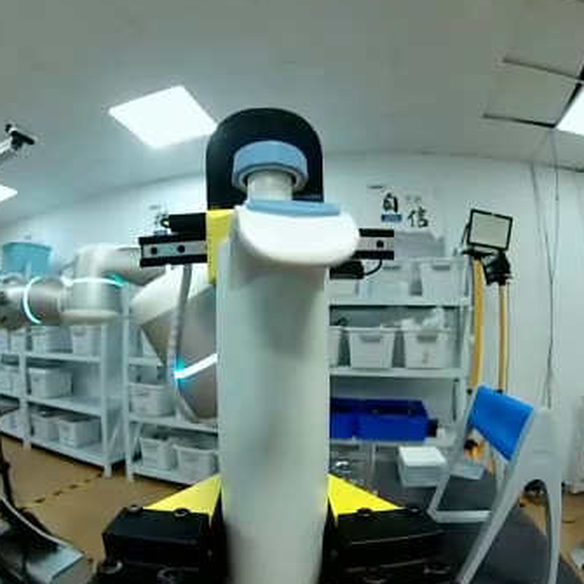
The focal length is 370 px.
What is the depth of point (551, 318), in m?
2.228
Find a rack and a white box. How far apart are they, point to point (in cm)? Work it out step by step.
Rack: at (88, 380), depth ≈ 329.6 cm
White box: at (370, 344), depth ≈ 203.8 cm
Offset in the image plane ≈ 242.0 cm
Depth offset = 329.6 − 203.8 = 125.8 cm
Total distance = √(offset in the image plane² + depth offset²) = √(242.0² + 125.8²) = 272.7 cm
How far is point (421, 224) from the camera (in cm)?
253.5
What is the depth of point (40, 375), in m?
2.847
